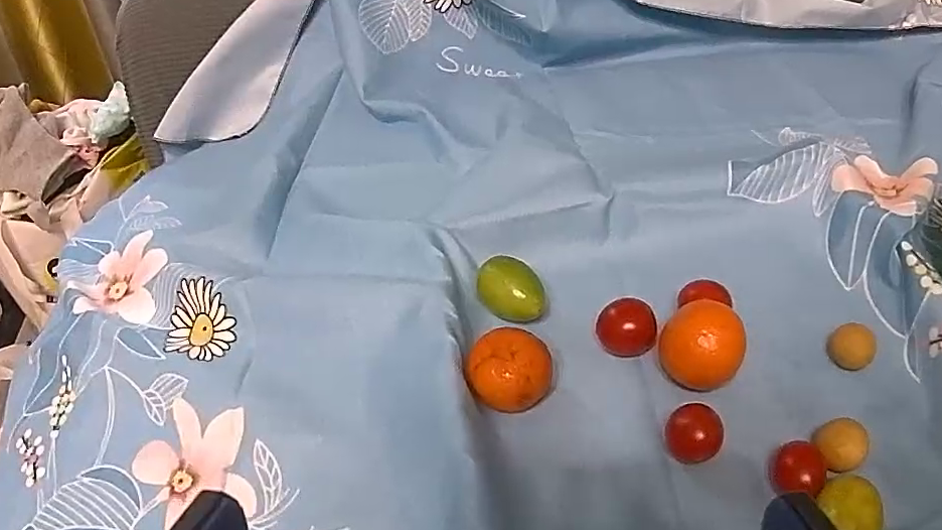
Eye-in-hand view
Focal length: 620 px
Suppose the fingers open to 10 cm. Is the orange fruit seen at (702, 338) too wide to slip between them?
Answer:
no
Right or left: which way would the yellow fruit seen at (842, 442) need to move to be horizontally centred in the frame?
Answer:
left
Judging by the image, which way, down or up, should the orange fruit seen at (702, 338) go to reach the yellow fruit seen at (842, 442)?
Answer:
down
